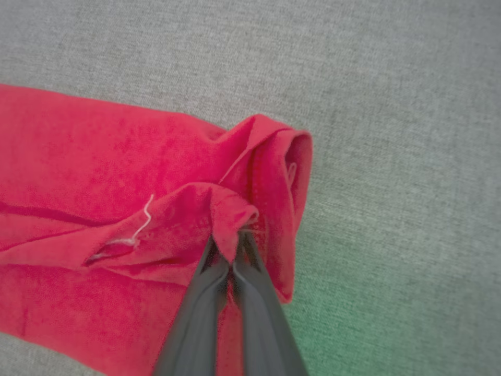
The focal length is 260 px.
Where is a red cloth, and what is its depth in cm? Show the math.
Location: (31, 167)
Edges: (72, 356), (102, 101)
Apparent span = sqrt((102 - 72)^2 + (356 - 101)^2) = 257 px
Physical span ≈ 12.1 cm
Distance = focal length * physical span / apparent span = 260 * 12.1 / 257 = 12.2 cm
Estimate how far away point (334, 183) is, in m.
0.114
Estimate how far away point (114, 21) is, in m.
0.147
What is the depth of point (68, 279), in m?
0.118
